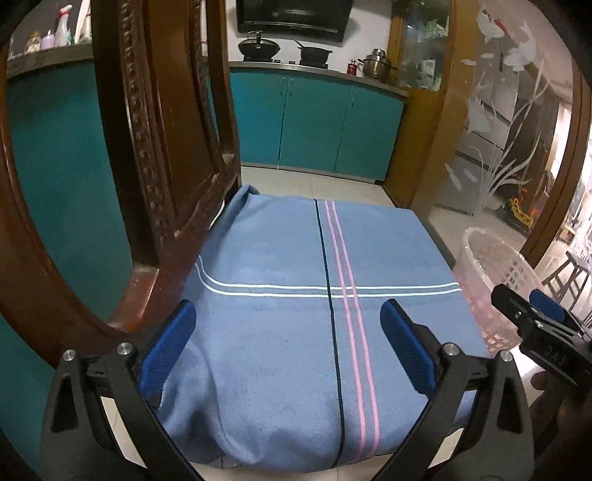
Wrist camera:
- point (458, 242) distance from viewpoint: 32.7 inches.
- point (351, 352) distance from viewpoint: 8.5 inches.
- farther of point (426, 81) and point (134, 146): Point (426, 81).
